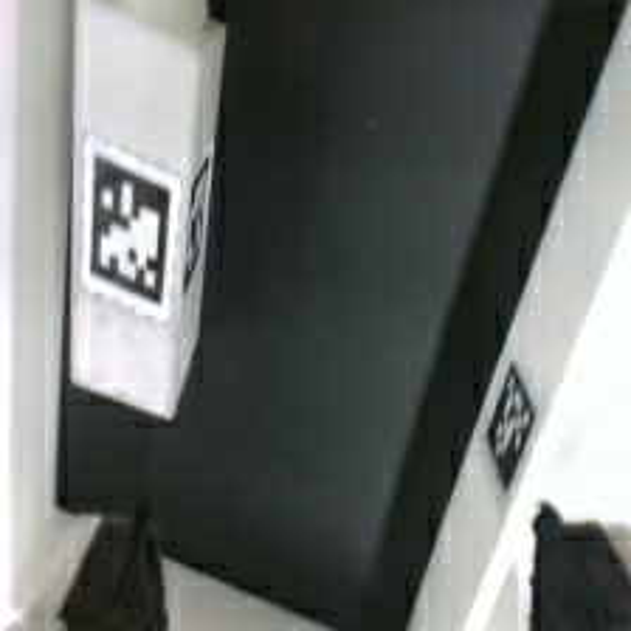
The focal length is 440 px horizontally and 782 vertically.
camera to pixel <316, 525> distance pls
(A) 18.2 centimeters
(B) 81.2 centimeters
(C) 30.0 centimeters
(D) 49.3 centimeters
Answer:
(A) 18.2 centimeters
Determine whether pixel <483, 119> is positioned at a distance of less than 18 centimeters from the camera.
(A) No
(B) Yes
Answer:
(B) Yes
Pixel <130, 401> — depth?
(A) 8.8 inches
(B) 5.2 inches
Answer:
(B) 5.2 inches
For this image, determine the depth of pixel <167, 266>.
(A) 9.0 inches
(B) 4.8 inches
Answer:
(B) 4.8 inches
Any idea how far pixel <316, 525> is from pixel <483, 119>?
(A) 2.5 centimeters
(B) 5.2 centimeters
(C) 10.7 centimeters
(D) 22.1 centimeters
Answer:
(C) 10.7 centimeters
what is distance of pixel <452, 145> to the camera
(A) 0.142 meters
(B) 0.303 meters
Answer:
(A) 0.142 meters
